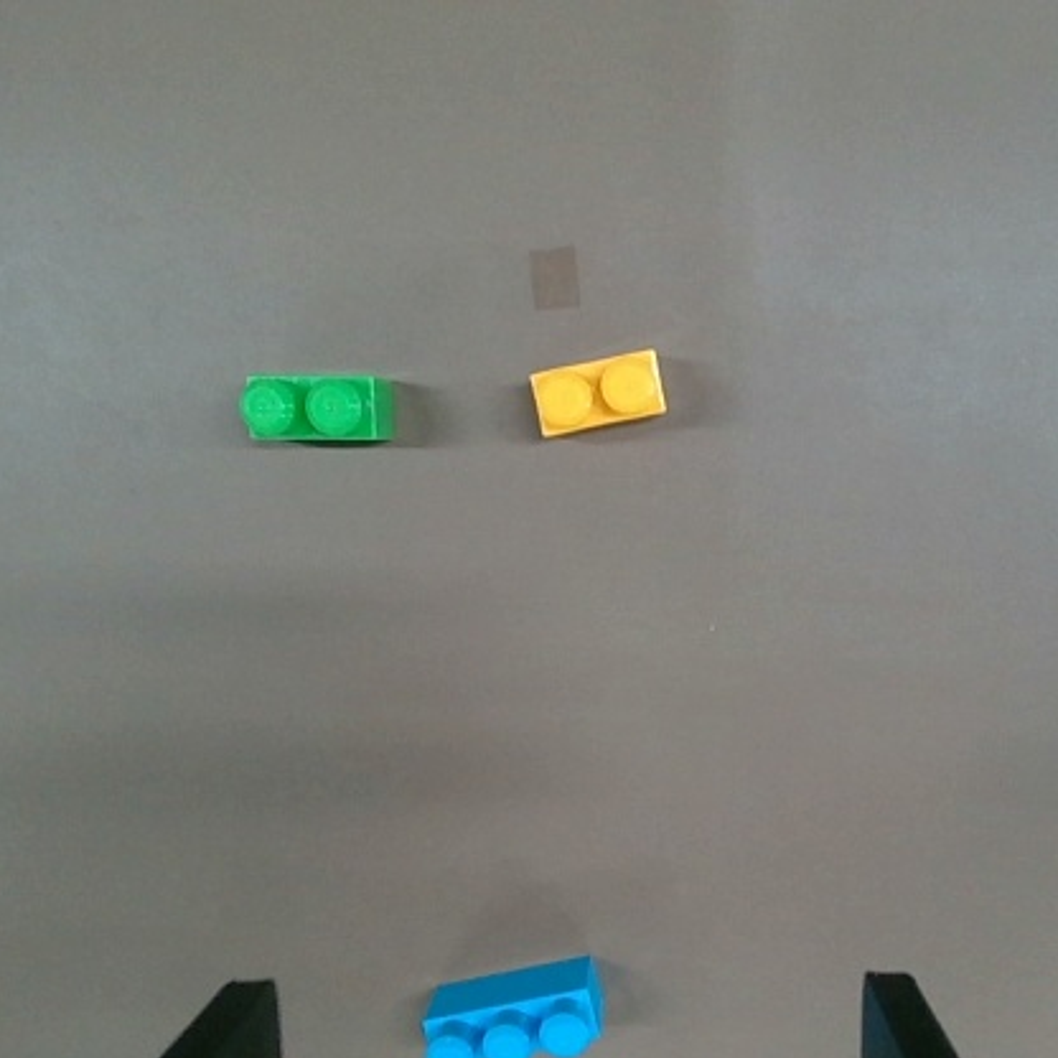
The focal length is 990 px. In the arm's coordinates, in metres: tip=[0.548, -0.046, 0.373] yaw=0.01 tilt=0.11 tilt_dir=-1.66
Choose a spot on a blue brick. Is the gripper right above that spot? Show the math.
Blue brick: at (512, 1021)
Spot straight below the gripper: (627, 600)
Gap right in the picture: about -0.066 m
Gap up in the picture: about -0.222 m
Picture right, in the arm's axes = (cos(yaw), sin(yaw)) = (cos(0.01), sin(0.01)) = (1.000, 0.010)
Picture up, in the arm's axes = (-sin(yaw), cos(yaw)) = (-0.010, 1.000)
Move = gap right * picture right + gap up * picture up = -0.066 * (1.000, 0.010) + (-0.222) * (-0.010, 1.000) = (-0.064, -0.223) m
New position = tip + move = (0.548, -0.046) + (-0.064, -0.223) = (0.484, -0.269) m
Length of the move = sqrt((-0.064)^2 + (-0.223)^2) = 0.232 m
Lined up (within 0.02 m)? 0.232 >= 0.02, so no
